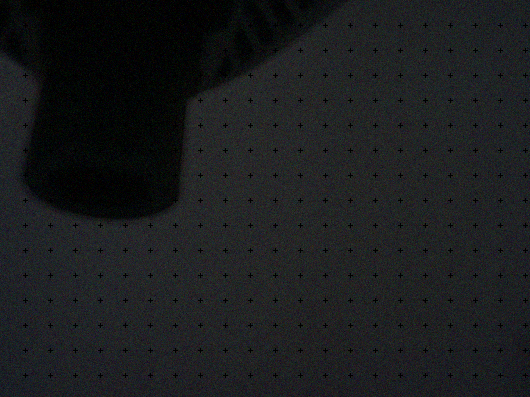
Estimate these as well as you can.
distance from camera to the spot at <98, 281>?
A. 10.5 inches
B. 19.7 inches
A
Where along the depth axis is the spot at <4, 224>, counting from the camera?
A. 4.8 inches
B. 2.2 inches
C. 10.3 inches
C
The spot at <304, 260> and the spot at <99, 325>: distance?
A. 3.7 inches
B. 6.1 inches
B
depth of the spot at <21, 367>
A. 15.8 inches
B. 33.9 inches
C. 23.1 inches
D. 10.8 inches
D
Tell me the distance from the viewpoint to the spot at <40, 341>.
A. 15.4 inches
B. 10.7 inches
B
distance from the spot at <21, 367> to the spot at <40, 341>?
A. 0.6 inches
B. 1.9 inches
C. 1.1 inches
C
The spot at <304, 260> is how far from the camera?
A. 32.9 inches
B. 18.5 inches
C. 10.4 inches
C
